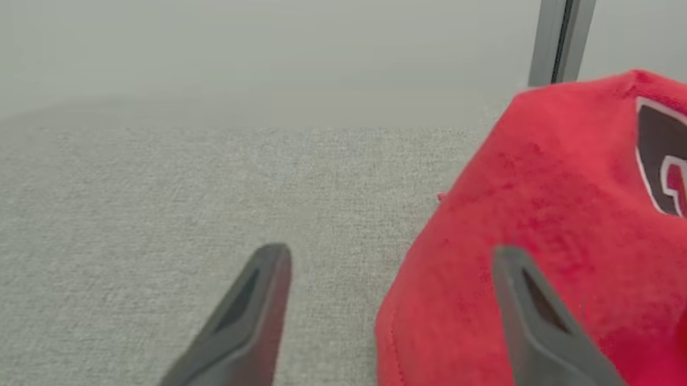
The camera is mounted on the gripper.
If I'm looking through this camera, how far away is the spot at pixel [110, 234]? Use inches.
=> 10.2
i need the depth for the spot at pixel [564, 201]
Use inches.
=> 5.3
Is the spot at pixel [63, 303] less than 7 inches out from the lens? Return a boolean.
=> false
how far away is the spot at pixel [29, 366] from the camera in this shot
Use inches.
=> 7.9
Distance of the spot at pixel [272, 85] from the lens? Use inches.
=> 27.8
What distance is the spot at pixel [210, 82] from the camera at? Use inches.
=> 27.9
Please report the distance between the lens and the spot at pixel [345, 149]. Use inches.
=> 12.2
